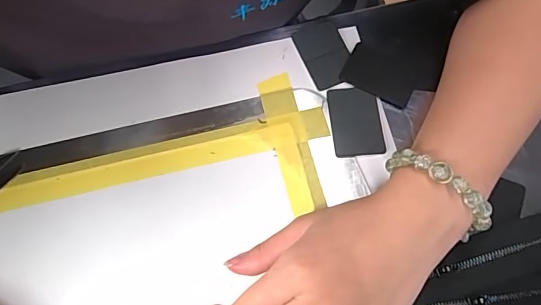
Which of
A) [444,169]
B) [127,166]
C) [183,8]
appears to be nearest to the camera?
[444,169]

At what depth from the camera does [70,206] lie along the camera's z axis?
29.2cm

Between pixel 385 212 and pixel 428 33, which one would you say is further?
pixel 428 33

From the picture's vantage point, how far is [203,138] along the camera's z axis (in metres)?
0.305

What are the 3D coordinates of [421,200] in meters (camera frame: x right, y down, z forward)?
(0.084, 0.027, 0.238)

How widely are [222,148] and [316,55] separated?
0.101m

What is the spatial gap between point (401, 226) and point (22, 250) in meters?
0.238

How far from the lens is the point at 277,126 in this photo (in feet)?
1.000

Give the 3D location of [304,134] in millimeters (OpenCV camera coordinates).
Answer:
(24, -13, 304)

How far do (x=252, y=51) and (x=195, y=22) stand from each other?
54 mm

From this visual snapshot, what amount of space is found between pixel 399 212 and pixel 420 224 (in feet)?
0.043

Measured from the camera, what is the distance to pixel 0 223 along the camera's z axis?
0.941 feet

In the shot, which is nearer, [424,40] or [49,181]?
[49,181]

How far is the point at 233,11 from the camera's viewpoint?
29.2 centimetres

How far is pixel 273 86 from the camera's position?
0.318 meters

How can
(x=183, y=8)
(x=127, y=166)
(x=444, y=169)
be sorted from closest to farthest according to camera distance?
(x=444, y=169) < (x=183, y=8) < (x=127, y=166)

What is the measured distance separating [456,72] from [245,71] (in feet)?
0.489

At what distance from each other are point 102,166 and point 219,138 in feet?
0.274

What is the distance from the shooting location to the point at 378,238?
231 mm

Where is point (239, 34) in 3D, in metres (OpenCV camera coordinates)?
(-0.023, -0.090, 0.327)

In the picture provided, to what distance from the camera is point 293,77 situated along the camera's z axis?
12.65 inches

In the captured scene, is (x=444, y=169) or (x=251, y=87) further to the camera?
(x=251, y=87)

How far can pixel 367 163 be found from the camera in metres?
0.296
